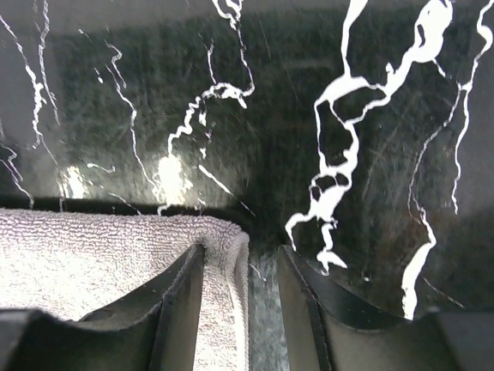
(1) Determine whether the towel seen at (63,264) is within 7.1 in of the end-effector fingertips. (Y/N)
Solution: Y
